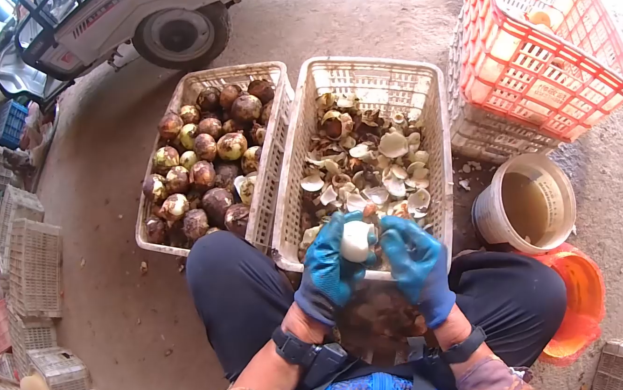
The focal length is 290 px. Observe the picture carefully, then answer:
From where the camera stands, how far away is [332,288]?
342mm

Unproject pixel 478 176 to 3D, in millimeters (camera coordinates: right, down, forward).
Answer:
(451, -56, 685)

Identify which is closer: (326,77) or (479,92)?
(479,92)

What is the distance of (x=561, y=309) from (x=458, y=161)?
1.769 ft

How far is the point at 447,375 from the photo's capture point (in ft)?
0.94

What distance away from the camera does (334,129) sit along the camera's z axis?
69.7 centimetres

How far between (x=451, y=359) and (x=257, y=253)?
0.32 meters

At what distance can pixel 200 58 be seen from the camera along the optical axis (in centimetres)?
95.3

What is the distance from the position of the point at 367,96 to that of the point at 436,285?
0.55 metres

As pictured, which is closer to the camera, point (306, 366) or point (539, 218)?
point (306, 366)

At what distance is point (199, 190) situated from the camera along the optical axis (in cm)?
62.9

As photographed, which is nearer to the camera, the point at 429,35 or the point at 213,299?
the point at 213,299

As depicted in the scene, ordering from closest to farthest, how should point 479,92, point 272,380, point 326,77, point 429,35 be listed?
point 272,380 < point 479,92 < point 326,77 < point 429,35

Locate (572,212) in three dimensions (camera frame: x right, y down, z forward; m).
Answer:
(0.553, 0.025, 0.423)

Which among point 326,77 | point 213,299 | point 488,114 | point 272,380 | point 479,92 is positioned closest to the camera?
point 272,380

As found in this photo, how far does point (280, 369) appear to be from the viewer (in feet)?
1.02

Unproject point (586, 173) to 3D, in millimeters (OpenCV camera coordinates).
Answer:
(765, -84, 529)

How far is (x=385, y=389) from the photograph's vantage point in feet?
0.92

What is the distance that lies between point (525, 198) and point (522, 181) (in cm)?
4.6

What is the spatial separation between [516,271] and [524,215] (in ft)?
0.98

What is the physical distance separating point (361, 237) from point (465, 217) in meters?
0.46

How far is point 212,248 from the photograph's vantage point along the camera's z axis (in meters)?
0.38

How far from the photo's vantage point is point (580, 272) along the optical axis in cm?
40.2
